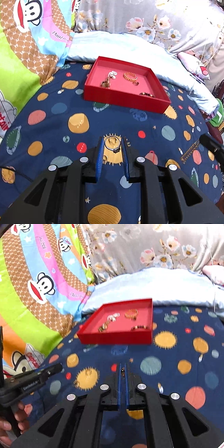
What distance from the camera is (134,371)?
0.23m

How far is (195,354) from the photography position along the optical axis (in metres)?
0.20

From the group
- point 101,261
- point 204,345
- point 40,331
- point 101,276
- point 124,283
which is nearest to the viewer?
point 204,345

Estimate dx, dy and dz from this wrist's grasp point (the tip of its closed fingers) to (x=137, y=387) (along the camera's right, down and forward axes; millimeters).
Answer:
(5, -2, -53)

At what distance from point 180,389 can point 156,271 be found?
1.12 metres

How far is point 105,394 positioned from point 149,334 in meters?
0.22

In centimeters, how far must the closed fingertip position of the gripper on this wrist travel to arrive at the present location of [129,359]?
13.8

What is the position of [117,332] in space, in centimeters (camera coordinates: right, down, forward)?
(1.4, -1.0, 28.4)

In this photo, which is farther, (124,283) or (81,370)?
(124,283)

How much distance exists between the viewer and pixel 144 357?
253mm

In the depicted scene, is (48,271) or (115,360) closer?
(115,360)

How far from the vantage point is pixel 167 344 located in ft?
0.84

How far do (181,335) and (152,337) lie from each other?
0.09 metres

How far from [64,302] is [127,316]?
1.385 ft

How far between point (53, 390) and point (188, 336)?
422 millimetres

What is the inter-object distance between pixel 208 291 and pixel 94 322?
66.6 centimetres

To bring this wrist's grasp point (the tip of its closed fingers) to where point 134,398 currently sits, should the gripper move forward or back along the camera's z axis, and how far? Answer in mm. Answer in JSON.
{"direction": "back", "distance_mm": 60}

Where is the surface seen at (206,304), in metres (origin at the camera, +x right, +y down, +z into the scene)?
(0.424, -0.154, 0.327)

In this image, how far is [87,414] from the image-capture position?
0.05m

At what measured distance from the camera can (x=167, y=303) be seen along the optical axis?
40.9 cm

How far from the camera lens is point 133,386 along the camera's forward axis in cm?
8.0

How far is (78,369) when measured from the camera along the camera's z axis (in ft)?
0.94

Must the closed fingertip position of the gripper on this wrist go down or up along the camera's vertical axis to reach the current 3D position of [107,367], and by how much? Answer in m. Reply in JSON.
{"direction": "down", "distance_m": 0.038}

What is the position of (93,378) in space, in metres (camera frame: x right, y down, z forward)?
(-0.049, 0.105, 0.249)

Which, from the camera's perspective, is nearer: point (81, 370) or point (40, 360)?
point (81, 370)

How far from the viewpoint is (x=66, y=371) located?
293mm

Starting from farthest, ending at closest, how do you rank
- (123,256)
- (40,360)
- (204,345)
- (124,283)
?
1. (123,256)
2. (124,283)
3. (40,360)
4. (204,345)
